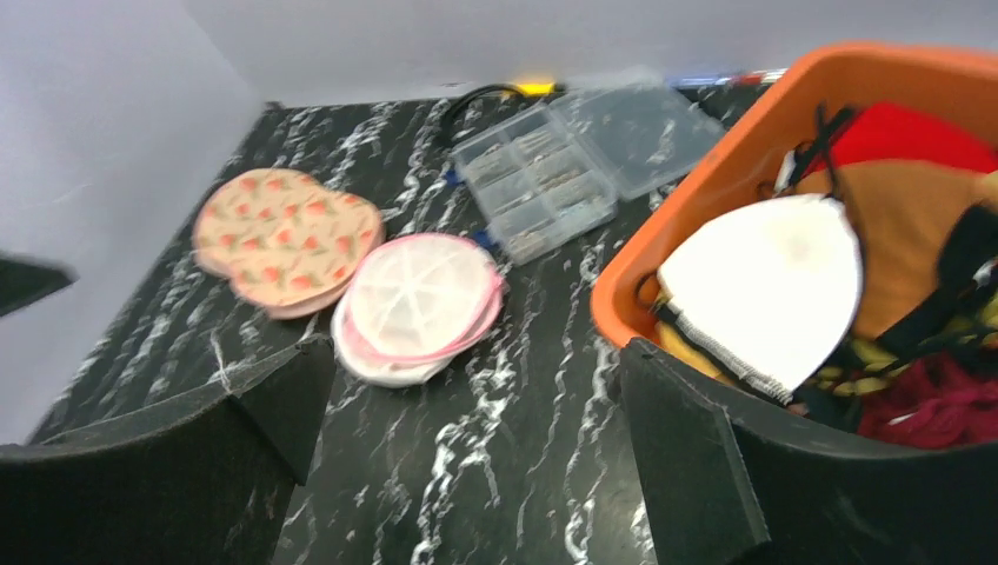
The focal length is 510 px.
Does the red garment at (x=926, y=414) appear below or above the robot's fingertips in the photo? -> below
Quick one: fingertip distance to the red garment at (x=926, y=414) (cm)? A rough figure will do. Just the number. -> 31
